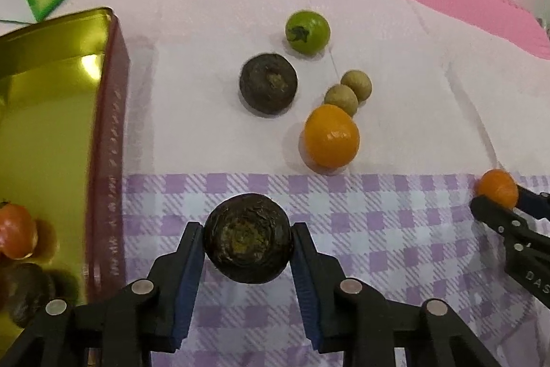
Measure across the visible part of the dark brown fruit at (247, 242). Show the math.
Real span ≈ 3.6 cm
Opposite edges: (241, 194), (253, 284)
Apparent span = sqrt((253 - 241)^2 + (284 - 194)^2) = 91 px
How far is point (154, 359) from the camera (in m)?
0.129
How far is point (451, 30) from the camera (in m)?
0.291
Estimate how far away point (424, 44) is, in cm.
26.4
